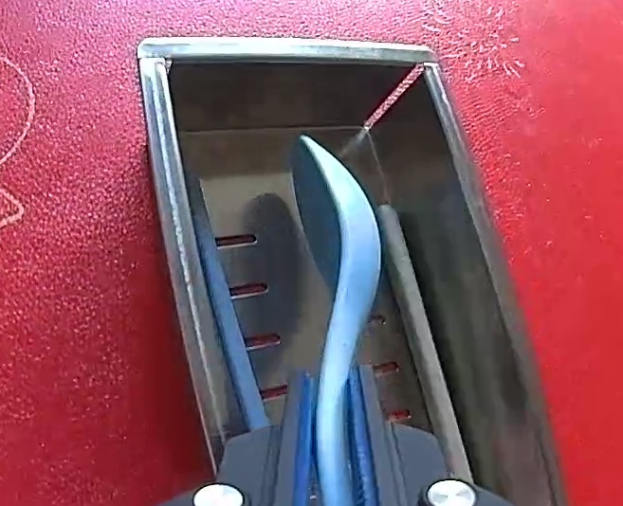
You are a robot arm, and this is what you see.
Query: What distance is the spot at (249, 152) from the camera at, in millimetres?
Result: Roughly 193 millimetres from the viewpoint.
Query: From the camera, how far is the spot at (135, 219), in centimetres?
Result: Maybe 17.2 centimetres.
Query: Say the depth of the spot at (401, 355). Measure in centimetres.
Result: Somewhere near 19.1 centimetres.
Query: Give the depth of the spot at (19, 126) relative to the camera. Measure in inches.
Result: Its depth is about 6.6 inches.
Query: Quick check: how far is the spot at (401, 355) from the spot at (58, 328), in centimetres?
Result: Roughly 10.9 centimetres.
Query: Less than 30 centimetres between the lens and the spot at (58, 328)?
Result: yes
